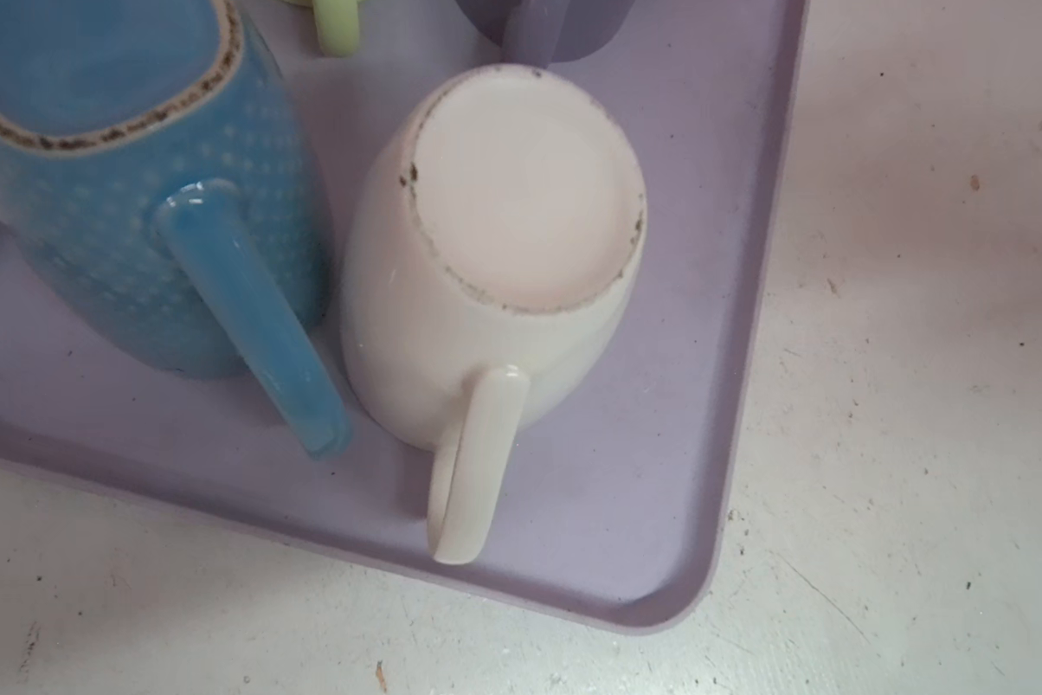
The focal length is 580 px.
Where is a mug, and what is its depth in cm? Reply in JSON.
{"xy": [102, 71], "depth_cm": 10.2}
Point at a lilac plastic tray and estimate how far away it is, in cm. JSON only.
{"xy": [33, 395], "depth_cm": 18.2}
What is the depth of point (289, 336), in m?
0.135
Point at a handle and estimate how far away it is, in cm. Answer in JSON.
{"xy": [200, 226], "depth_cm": 11.7}
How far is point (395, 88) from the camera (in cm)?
22.5
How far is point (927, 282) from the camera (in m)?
0.278
